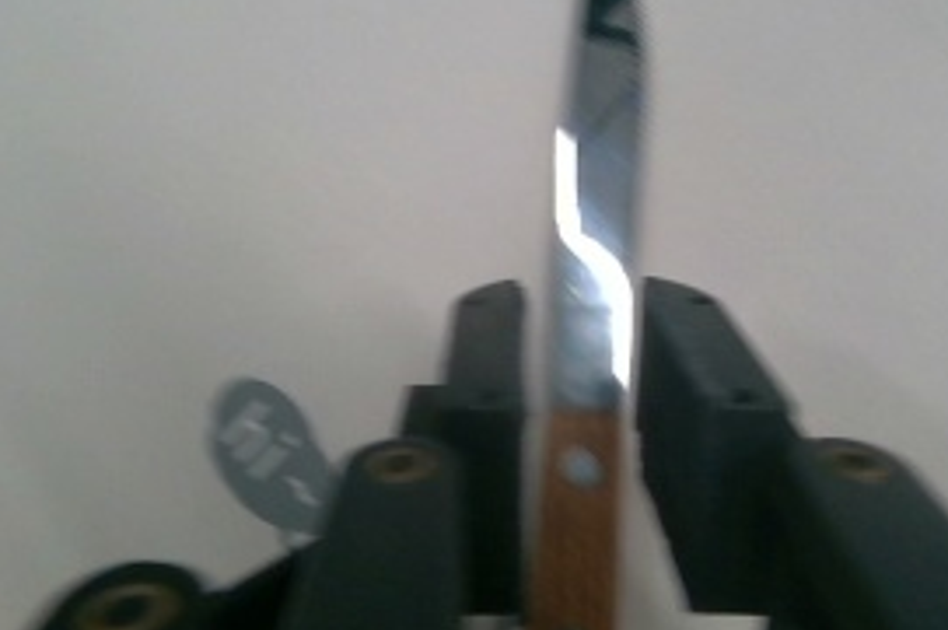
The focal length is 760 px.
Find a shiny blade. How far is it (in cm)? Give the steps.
Pixel: (596, 148)
Edges: (557, 166), (637, 170)
Size in the image = √((637 - 557)² + (170 - 166)²) = 80 px
Physical size ≈ 1.6 cm
Distance = focal length × physical size / size in the image = 760 × 1.6 / 80 = 15.2 cm
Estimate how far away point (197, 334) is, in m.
0.149
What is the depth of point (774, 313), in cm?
14.0
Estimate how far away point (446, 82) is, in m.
0.160
